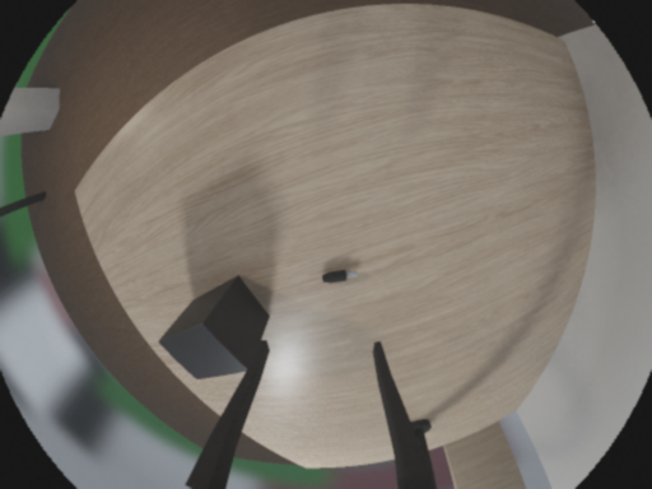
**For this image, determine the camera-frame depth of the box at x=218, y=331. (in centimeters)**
15.2 cm.

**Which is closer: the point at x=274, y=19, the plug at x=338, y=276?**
The plug at x=338, y=276.

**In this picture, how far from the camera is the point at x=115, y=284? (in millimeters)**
237 mm.

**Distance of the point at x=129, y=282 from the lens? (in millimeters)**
233 mm.

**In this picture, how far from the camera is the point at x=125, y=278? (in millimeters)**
231 mm.

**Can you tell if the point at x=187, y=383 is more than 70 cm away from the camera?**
No.

